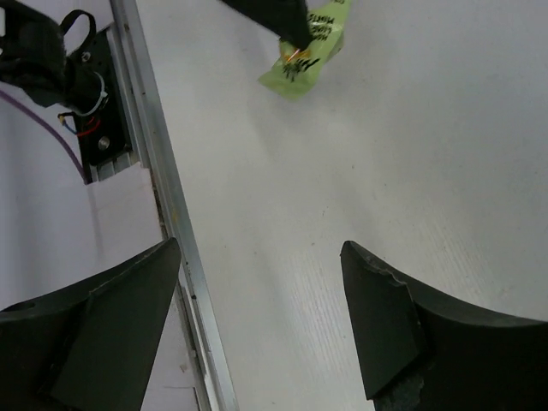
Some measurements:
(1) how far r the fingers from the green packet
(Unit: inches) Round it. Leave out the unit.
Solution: 6
